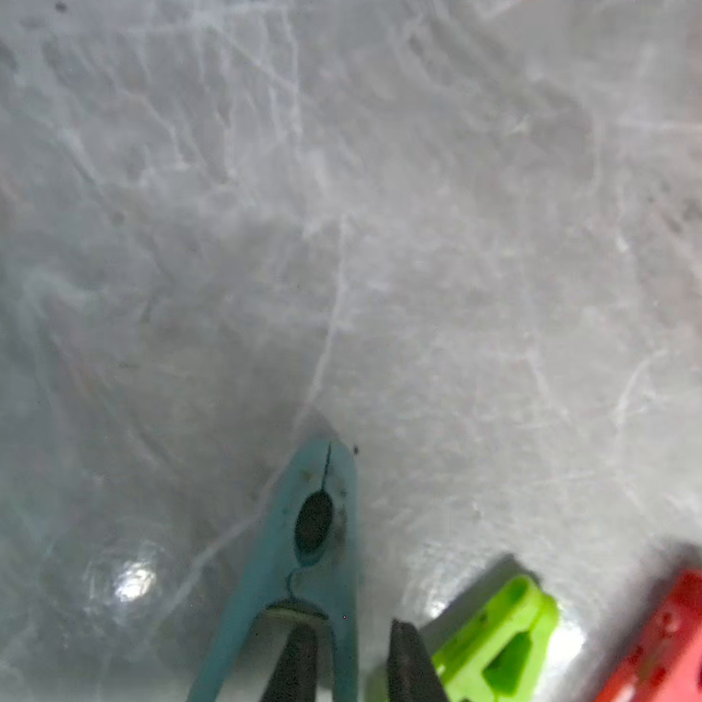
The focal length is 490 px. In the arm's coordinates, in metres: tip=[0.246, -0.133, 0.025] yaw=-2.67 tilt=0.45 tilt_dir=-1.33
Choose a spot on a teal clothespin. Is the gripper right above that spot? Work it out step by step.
Teal clothespin: at (298, 568)
Where the gripper would land: (357, 622)
Error right in the image ≈ -0.012 m
Error up in the image ≈ 0.012 m
Image right, in the arm's axes = (cos(yaw), sin(yaw)) = (cos(-2.67), sin(-2.67)) = (-0.891, -0.454)
Image up, in the arm's axes = (-sin(yaw), cos(yaw)) = (0.454, -0.891)
Move = error right · image right + error up · image up = -0.012 · (-0.891, -0.454) + 0.012 · (0.454, -0.891) = (0.016, -0.005) m
Goal = tip + move = (0.246, -0.133) + (0.016, -0.005) = (0.262, -0.138) m
Length of the move = √(0.016² + (-0.005)²) = 0.017 m
Lined up (within 0.02 m)? 0.017 < 0.02, so yes
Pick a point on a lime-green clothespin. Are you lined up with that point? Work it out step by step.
Lime-green clothespin: at (487, 659)
Where the gripper would land: (357, 622)
Error right in the image ≈ 0.028 m
Error up in the image ≈ -0.007 m
Image right, in the arm's axes = (cos(yaw), sin(yaw)) = (cos(-2.67), sin(-2.67)) = (-0.891, -0.454)
Image up, in the arm's axes = (-sin(yaw), cos(yaw)) = (0.454, -0.891)
Move = error right · image right + error up · image up = 0.028 · (-0.891, -0.454) + (-0.007) · (0.454, -0.891) = (-0.028, -0.006) m
Goal = tip + move = (0.246, -0.133) + (-0.028, -0.006) = (0.218, -0.139) m
Length of the move = √((-0.028)² + (-0.006)²) = 0.029 m
Lined up (within 0.02 m)? 0.029 ≥ 0.02, so no
